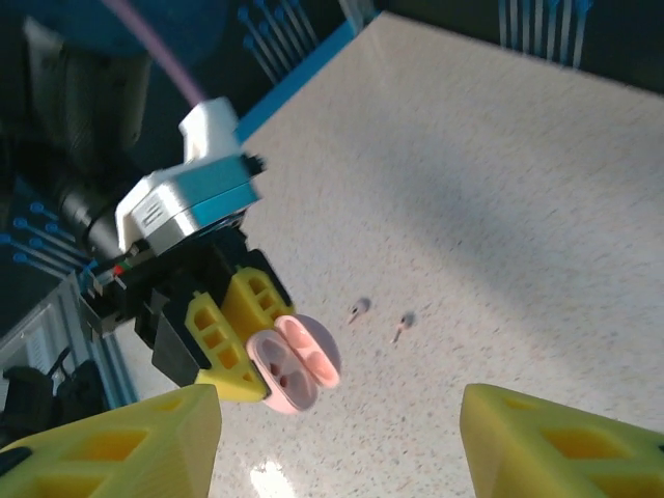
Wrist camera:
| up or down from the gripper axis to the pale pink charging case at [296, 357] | down |
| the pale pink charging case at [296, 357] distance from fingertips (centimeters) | 13.0 |
